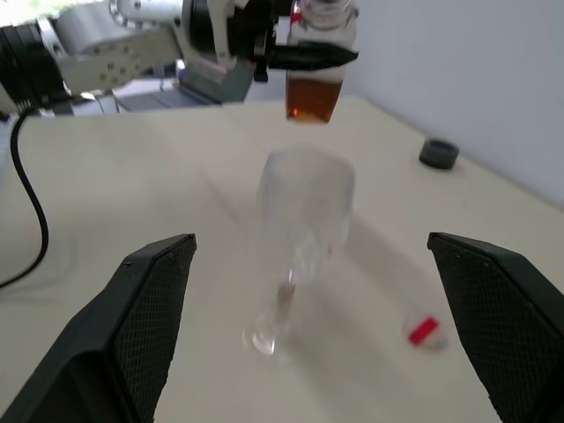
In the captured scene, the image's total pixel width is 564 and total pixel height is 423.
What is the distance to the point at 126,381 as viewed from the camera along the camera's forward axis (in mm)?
60

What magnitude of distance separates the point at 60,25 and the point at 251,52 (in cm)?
15.1

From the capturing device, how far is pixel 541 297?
6.4 cm

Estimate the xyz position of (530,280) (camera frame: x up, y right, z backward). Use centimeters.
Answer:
(-1.3, 5.0, -6.8)

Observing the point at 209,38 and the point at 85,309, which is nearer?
the point at 85,309

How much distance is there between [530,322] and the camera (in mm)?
63

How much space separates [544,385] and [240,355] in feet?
0.834

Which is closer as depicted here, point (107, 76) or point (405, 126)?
point (107, 76)

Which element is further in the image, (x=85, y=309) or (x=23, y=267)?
(x=23, y=267)

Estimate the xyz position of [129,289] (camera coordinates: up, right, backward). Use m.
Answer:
(-0.015, -0.029, -0.067)

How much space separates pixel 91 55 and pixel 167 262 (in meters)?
0.267

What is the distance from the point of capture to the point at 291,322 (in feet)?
1.032

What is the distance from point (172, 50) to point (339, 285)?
27.1cm

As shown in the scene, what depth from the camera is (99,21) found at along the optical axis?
0.876 ft

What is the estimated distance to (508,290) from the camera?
0.225 feet

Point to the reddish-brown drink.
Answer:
(308,99)

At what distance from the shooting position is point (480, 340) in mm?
78

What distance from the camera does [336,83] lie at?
0.312 m
